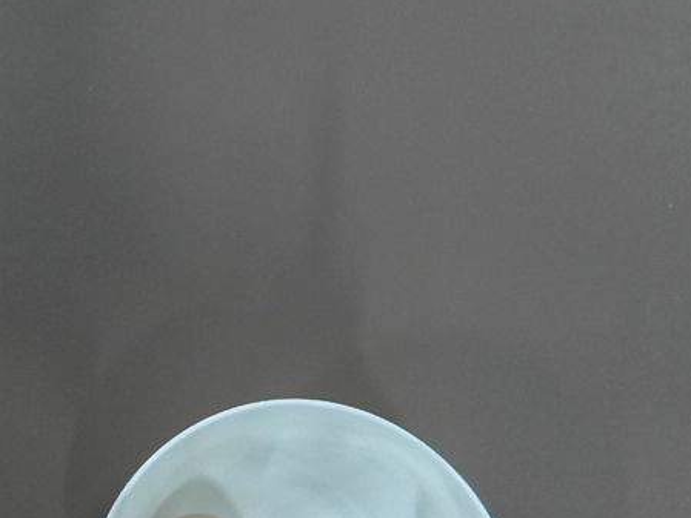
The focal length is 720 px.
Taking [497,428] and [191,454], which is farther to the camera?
[497,428]

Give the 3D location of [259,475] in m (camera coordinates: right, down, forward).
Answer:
(-0.029, 0.074, 0.240)

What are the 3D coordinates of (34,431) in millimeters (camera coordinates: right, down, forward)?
(-109, 61, 245)

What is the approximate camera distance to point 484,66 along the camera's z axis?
0.857ft

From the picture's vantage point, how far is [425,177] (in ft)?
0.839

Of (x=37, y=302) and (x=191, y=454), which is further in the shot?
(x=37, y=302)

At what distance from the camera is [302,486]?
0.790 feet

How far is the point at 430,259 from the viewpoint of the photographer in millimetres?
252

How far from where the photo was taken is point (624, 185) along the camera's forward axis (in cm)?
25.6

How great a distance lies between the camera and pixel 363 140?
25.8cm

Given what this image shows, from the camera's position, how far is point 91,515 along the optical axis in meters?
0.241

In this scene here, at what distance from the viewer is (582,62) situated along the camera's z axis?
261 millimetres

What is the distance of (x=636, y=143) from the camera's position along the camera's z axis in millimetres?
257

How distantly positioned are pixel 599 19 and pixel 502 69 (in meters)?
0.039

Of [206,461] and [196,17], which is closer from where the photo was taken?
[206,461]

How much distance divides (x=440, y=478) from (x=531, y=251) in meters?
0.087

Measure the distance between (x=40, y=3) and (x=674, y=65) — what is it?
0.231 meters

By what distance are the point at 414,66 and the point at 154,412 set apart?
6.06 inches

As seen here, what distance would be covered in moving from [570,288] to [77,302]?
0.566 ft

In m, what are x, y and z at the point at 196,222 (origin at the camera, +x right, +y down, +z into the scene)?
(-0.053, -0.013, 0.254)

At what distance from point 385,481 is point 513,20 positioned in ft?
0.554
